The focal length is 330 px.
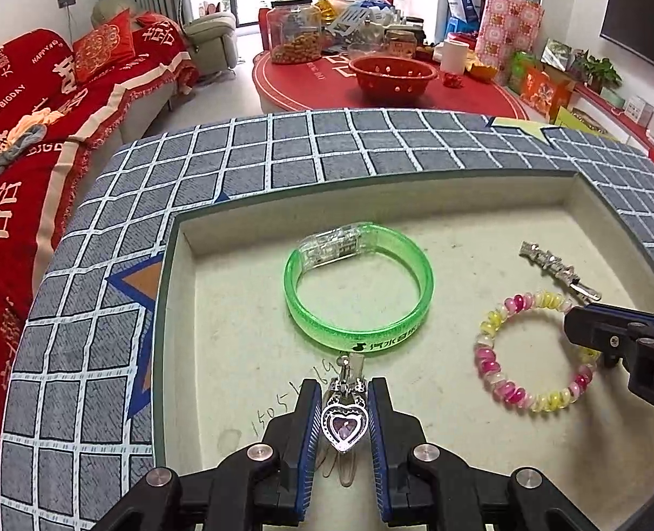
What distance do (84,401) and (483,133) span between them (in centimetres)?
40.6

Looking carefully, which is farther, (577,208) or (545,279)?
(577,208)

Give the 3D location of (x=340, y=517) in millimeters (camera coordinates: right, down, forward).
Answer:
(4, 97, 103)

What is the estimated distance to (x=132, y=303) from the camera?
0.180m

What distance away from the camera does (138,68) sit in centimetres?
118.1

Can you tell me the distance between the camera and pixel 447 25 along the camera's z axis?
7.638ft

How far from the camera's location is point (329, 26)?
3.109ft

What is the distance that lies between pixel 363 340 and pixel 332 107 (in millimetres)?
591

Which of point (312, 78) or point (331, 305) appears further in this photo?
point (312, 78)

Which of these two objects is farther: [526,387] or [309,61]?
[309,61]

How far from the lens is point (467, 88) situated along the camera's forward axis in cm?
71.9

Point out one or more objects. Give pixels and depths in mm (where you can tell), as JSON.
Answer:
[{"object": "green bangle", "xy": [358, 296]}, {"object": "tray", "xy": [169, 312], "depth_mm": 142}, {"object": "heart pendant", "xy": [345, 423], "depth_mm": 115}]

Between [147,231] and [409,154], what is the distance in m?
0.217

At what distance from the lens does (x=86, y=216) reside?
0.241m

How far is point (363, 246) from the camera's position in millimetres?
187

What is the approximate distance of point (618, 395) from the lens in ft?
0.395

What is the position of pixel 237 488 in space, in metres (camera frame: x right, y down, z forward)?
(-0.020, 0.047, 0.058)

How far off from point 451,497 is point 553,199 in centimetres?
24.4
